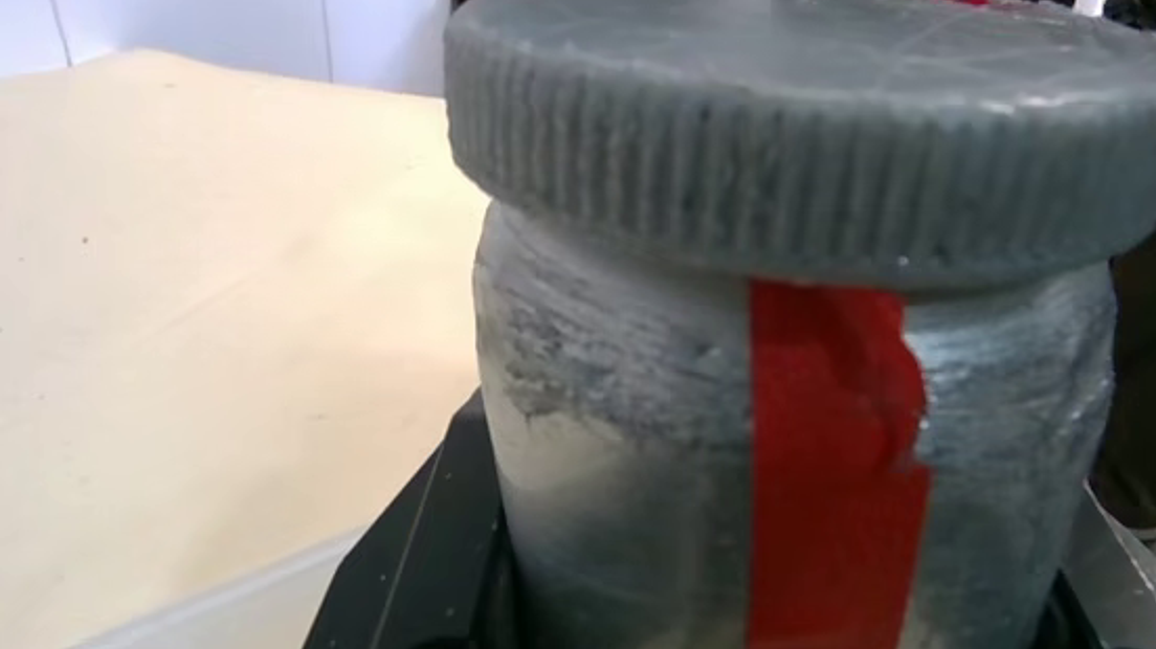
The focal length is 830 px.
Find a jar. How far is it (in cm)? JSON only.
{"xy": [692, 530], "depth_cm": 5.6}
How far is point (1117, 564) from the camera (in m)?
0.064
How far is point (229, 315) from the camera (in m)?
0.378
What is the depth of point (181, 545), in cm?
25.5
